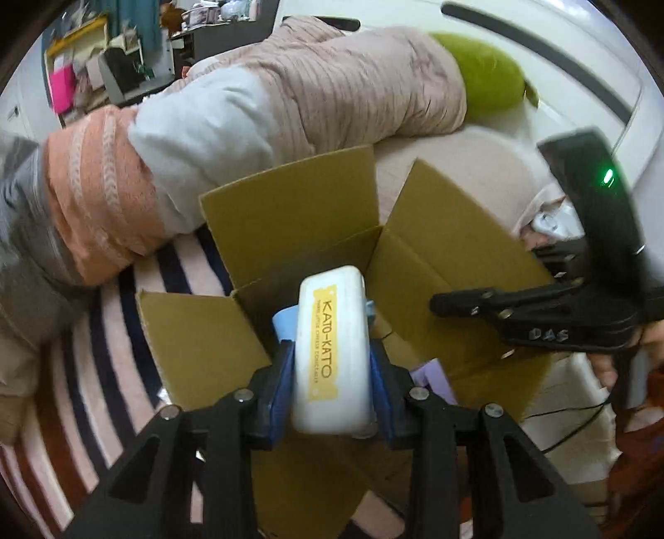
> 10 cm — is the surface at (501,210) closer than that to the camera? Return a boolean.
false
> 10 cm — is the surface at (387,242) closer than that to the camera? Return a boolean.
false
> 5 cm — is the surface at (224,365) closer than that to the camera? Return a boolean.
false
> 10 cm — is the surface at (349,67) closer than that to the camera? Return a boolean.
false
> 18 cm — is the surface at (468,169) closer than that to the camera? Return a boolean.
false
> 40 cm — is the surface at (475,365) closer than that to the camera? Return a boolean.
true
